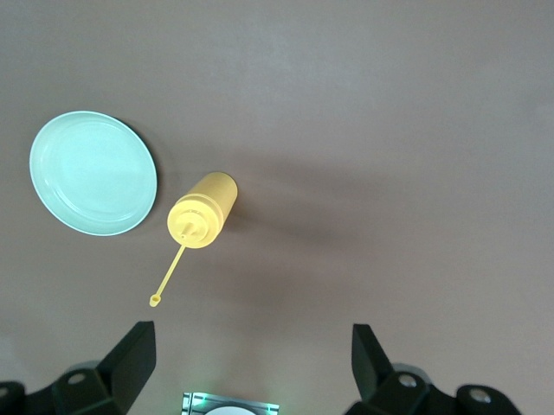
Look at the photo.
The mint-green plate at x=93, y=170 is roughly twenty centimetres across.
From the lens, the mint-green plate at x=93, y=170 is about fifty-four centimetres away.
